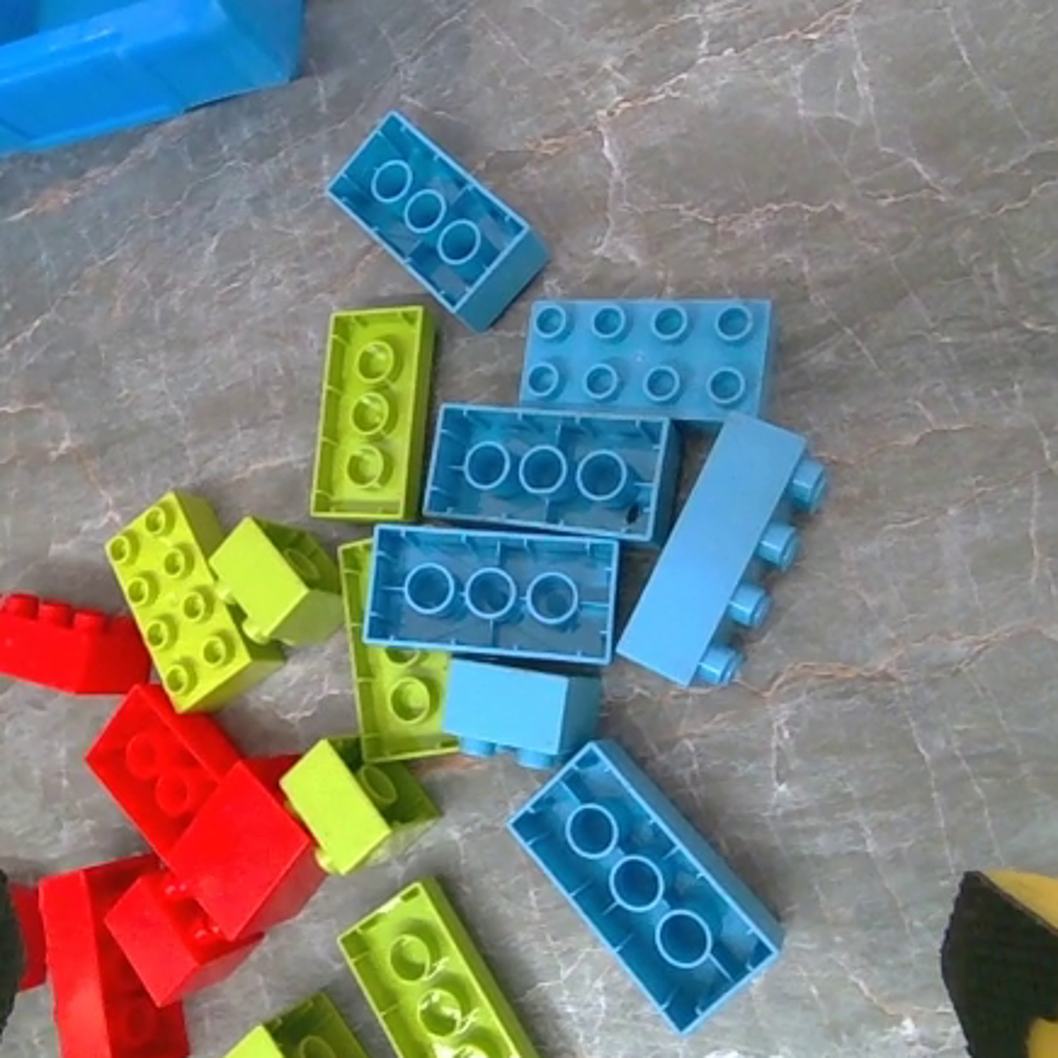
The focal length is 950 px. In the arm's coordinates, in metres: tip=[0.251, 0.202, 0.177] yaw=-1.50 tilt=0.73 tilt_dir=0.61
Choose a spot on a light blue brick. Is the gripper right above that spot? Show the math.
Light blue brick: at (734, 535)
Spot straight below the gripper: (746, 785)
Gap right in the picture: about 0.005 m
Gap up in the picture: about 0.059 m
Picture right, in the arm's axes = (cos(yaw), sin(yaw)) = (cos(-1.50), sin(-1.50)) = (0.071, -0.997)
Picture up, in the arm's axes = (-sin(yaw), cos(yaw)) = (0.997, 0.071)
Move = gap right * picture right + gap up * picture up = 0.005 * (0.071, -0.997) + 0.059 * (0.997, 0.071) = (0.059, -0.001) m
New position = tip + move = (0.251, 0.202) + (0.059, -0.001) = (0.310, 0.201) m
Distance to move = sqrt(0.059^2 + (-0.001)^2) = 0.059 m
Lined up (within 0.02 m)? 0.059 >= 0.02, so no
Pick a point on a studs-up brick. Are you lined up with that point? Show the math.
Studs-up brick: at (205, 651)
Spot straight below the gripper: (746, 785)
Gap right in the picture: about -0.154 m
Gap up in the picture: about 0.037 m
Picture right, in the arm's axes = (cos(yaw), sin(yaw)) = (cos(-1.50), sin(-1.50)) = (0.071, -0.997)
Picture up, in the arm's axes = (-sin(yaw), cos(yaw)) = (0.997, 0.071)
Move = gap right * picture right + gap up * picture up = -0.154 * (0.071, -0.997) + 0.037 * (0.997, 0.071) = (0.026, 0.156) m
New position = tip + move = (0.251, 0.202) + (0.026, 0.156) = (0.277, 0.358) m
Distance to move = sqrt(0.026^2 + 0.156^2) = 0.158 m
Lined up (within 0.02 m)? 0.158 >= 0.02, so no
